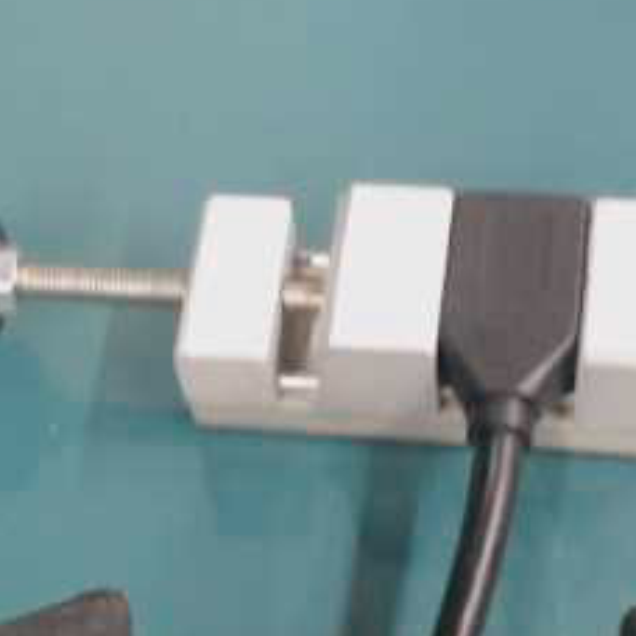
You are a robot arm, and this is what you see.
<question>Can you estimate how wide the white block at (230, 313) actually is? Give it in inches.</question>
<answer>0.5 inches</answer>
